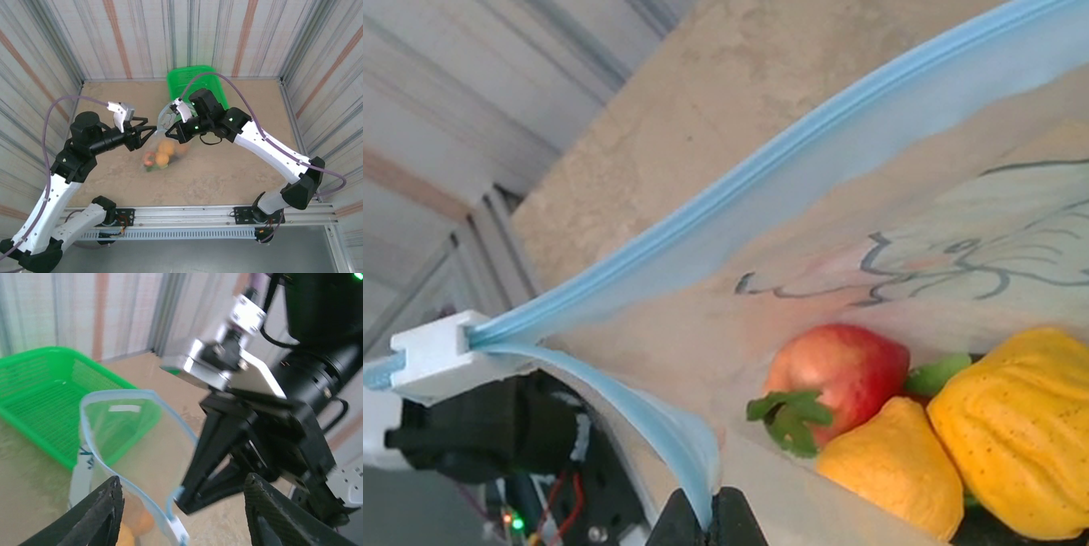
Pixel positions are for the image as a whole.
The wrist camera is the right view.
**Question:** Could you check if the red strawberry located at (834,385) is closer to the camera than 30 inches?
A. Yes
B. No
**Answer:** A.

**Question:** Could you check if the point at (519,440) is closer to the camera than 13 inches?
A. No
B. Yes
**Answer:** A.

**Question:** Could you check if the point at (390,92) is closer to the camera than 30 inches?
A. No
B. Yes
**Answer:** B.

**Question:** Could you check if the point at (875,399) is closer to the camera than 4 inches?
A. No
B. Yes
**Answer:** A.

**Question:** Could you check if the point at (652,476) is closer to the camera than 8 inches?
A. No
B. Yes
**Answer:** A.

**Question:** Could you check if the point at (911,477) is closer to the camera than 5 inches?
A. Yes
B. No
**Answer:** B.

